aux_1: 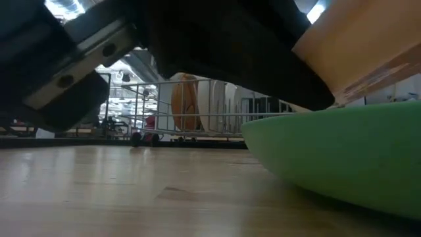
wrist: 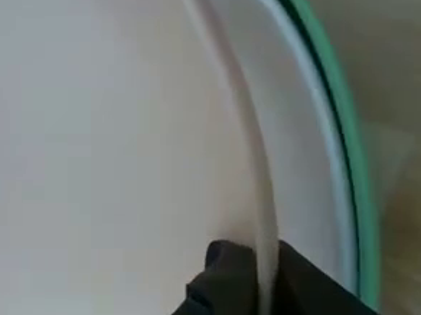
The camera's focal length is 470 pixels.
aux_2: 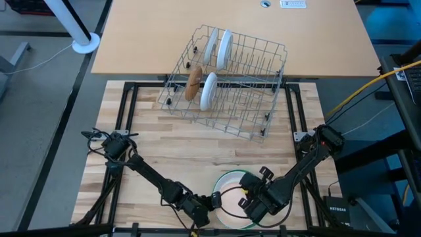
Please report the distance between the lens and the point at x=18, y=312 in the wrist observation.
149 mm
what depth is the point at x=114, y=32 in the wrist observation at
108 mm
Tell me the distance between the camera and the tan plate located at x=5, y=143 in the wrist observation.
135 mm
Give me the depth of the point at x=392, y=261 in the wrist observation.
135 mm
